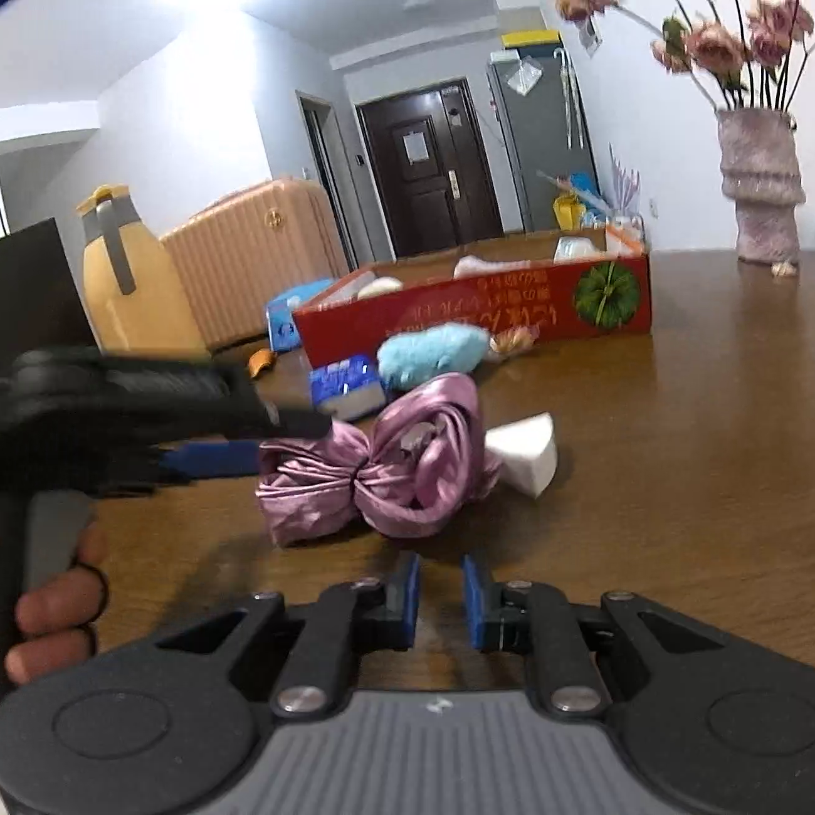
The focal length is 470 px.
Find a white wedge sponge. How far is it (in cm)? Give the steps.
Pixel: (525, 445)
Edges: (515, 422), (538, 496)
Span in the image = sqrt((538 - 515)**2 + (496 - 422)**2) = 77 px
Real span ~ 3.9 cm
Depth = focal length * real span / span in the image = 470 * 3.9 / 77 = 23.8 cm
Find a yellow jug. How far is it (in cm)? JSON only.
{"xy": [134, 295], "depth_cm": 47.1}
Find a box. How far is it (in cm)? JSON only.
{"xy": [577, 298], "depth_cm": 36.6}
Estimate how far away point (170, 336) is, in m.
0.528
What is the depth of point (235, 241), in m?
0.625
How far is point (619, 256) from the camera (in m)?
0.339
